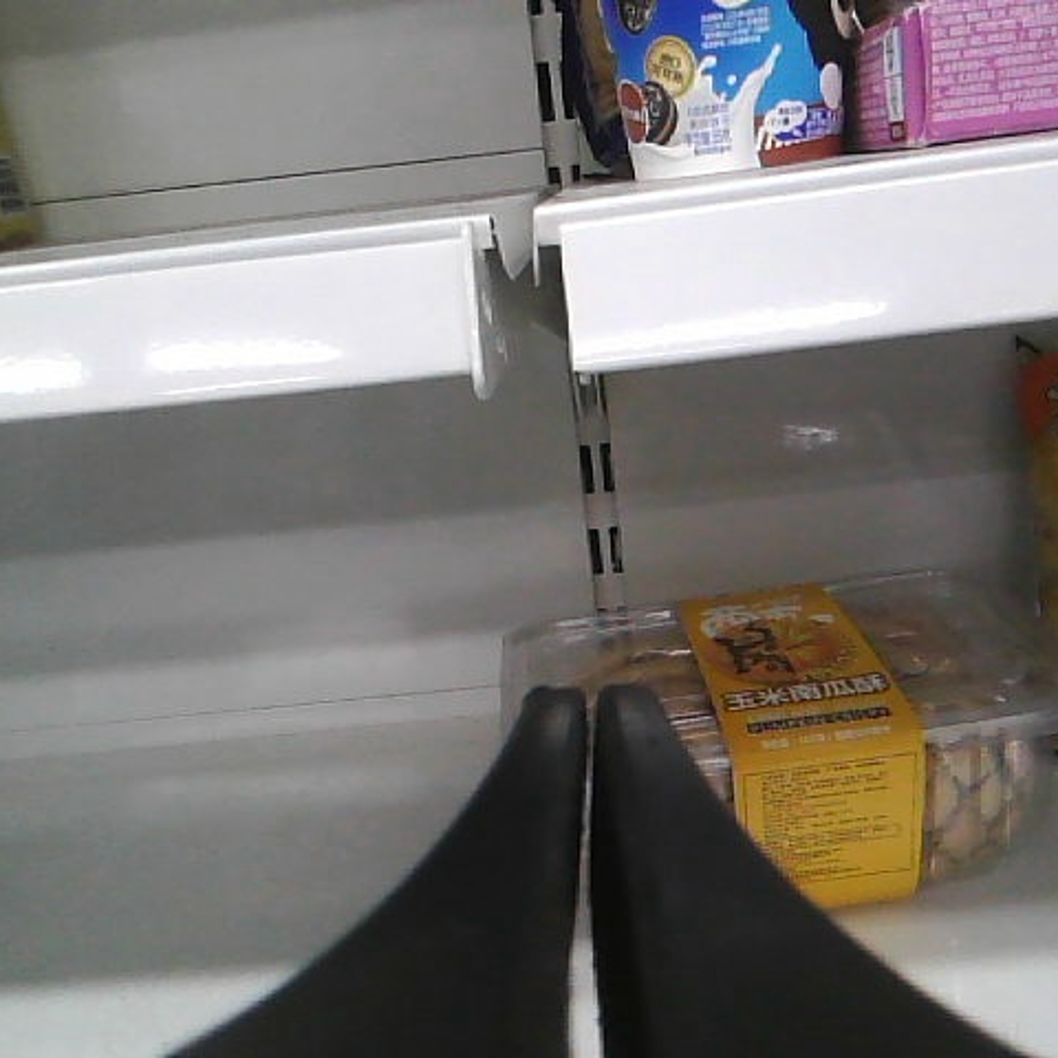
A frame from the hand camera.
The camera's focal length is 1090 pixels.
Lengthwise, the yellow label at pixel (821, 728) comes in at around 146 mm.
Side to side, the width of the yellow label at pixel (821, 728) is about 72 mm.
